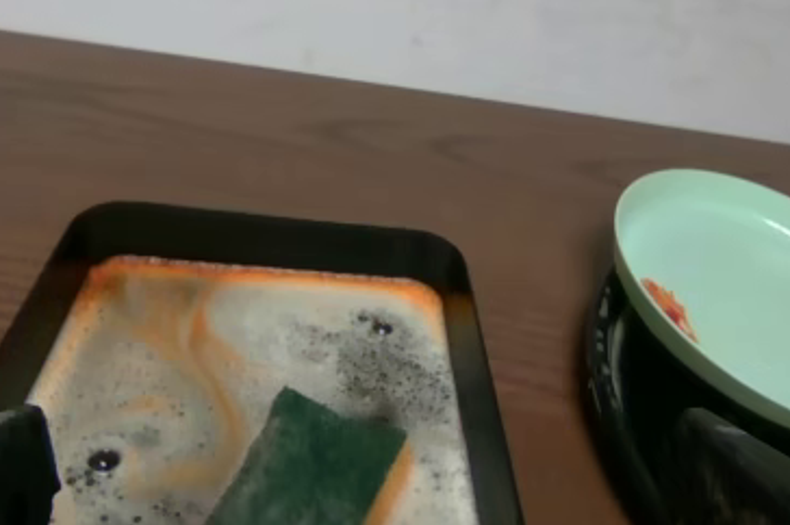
Q1. Moving the rust-stained pan at (x=202, y=306) the greatest distance sideways to touch a side border, which border, left or right, would it touch?
A1. Right.

Q2. To tow the rust-stained pan at (x=202, y=306) toward the nearer side edge of the picture, do you pull it left?
A2. Yes.

